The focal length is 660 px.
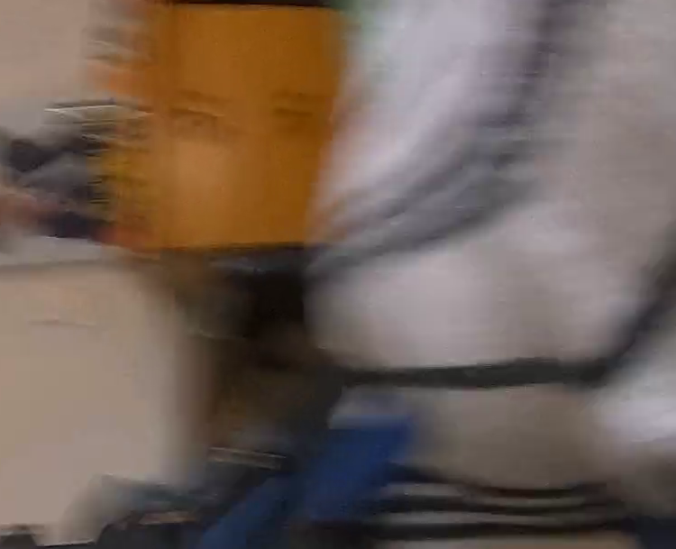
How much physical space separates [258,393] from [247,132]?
49.5 centimetres

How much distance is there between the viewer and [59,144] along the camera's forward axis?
1.522 m

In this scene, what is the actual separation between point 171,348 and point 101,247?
290 mm

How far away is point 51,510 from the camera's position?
4.646 ft

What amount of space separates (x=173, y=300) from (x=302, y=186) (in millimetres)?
595

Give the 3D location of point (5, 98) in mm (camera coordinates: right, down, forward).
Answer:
(-875, -456, 1550)

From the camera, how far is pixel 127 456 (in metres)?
1.455

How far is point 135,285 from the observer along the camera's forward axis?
1.513 m

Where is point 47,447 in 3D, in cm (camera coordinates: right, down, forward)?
(-69.7, 38.5, 143.8)

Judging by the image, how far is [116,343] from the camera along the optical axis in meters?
1.491

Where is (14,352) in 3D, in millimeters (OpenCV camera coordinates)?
(-776, 169, 1459)

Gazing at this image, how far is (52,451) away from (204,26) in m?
0.991

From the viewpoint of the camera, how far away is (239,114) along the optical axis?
106.7 cm

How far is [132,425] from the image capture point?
146.7 centimetres

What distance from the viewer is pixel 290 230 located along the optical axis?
1.040 meters

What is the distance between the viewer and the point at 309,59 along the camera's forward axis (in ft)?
3.611
